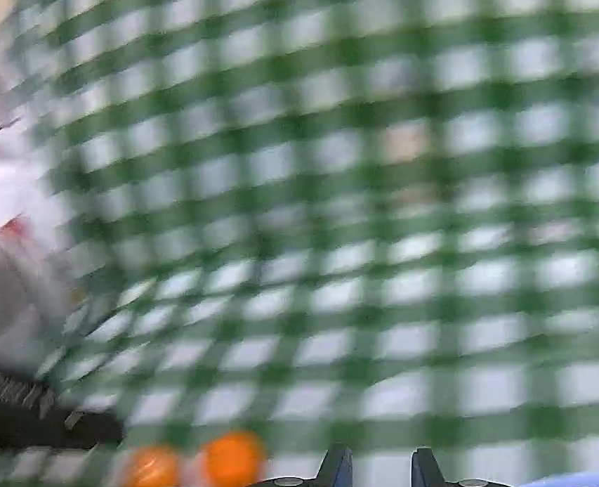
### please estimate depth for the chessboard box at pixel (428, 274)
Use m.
Can't see any chessboard box.

### cloth visible?
Yes.

### Along the viewing direction, how far away is pixel (119, 9)? Use m.
0.499

